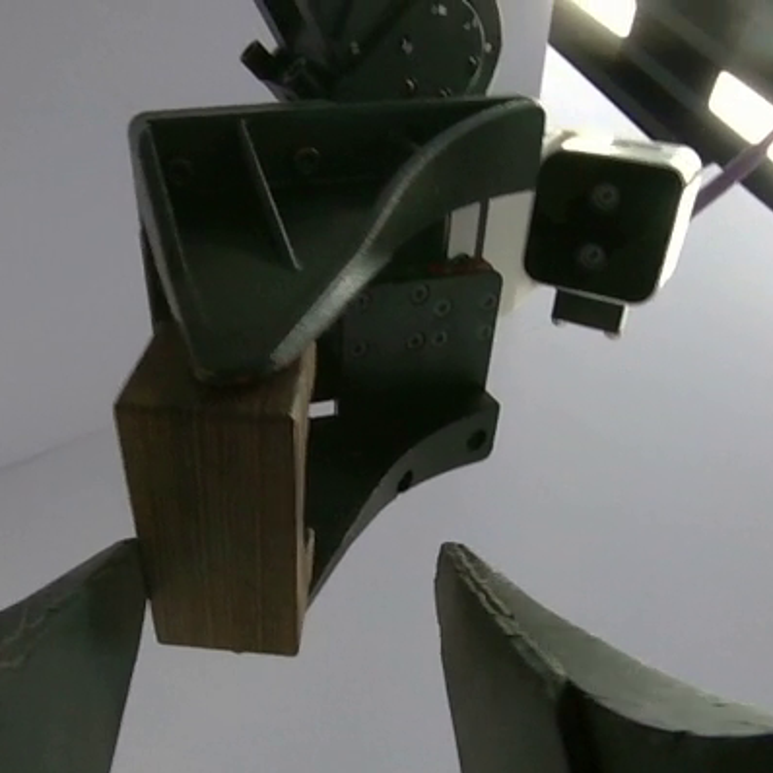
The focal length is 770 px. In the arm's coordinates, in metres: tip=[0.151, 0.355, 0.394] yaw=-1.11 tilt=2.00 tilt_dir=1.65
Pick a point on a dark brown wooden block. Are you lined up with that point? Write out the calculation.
Dark brown wooden block: at (210, 455)
Where the gripper would land if it went straight down: (210, 594)
Gap right in the picture ≈ -0.013 m
Gap up in the picture ≈ -0.030 m (measured parallel to the ground, though from here the point appears above the landing spot)
Picture right, in the arm's axes = (cos(yaw), sin(yaw)) = (cos(-1.11), sin(-1.11)) = (0.445, -0.896)
Picture up, in the arm's axes = (-sin(yaw), cos(yaw)) = (0.896, 0.445)
Move = gap right × picture right + gap up × picture up = -0.013 × (0.445, -0.896) + (-0.030) × (0.896, 0.445) = (-0.033, -0.002) m
Goal = tip + move = (0.151, 0.355) + (-0.033, -0.002) = (0.118, 0.353) m
Length of the move = √((-0.033)² + (-0.002)²) = 0.033 m
Lined up (within 0.02 m)? 0.033 ≥ 0.02, so no
